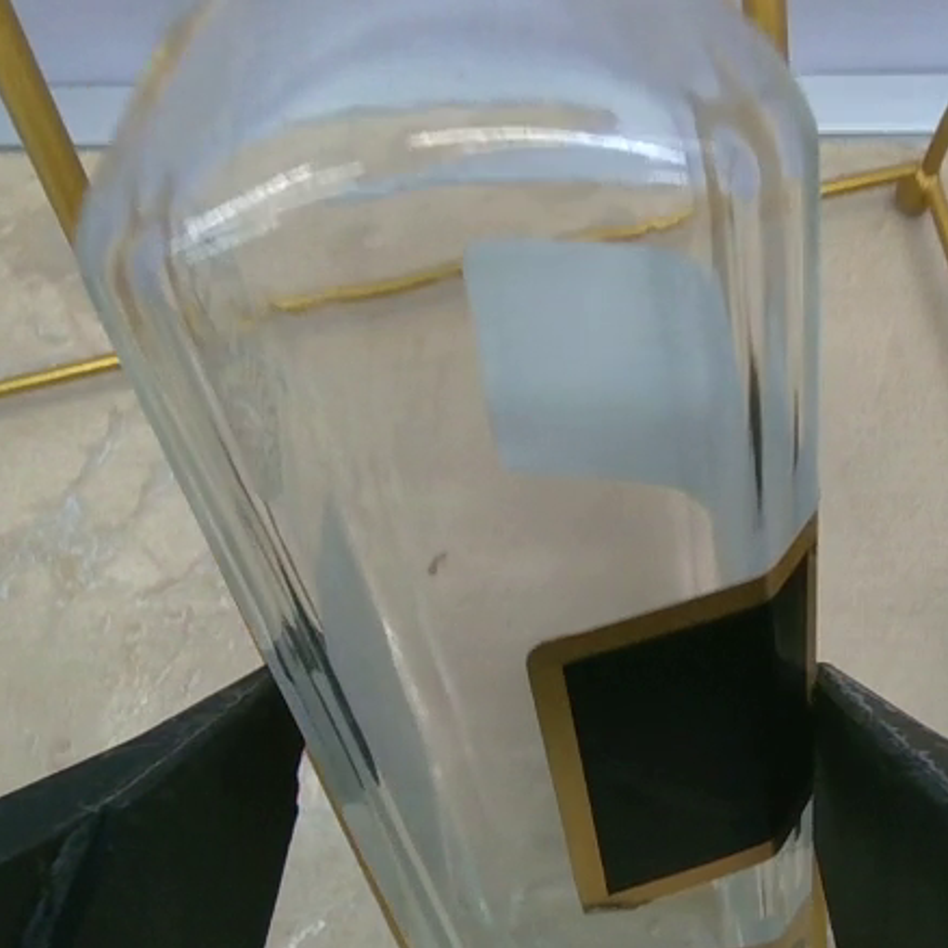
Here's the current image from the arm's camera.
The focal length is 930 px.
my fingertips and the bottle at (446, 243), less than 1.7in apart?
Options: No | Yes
No
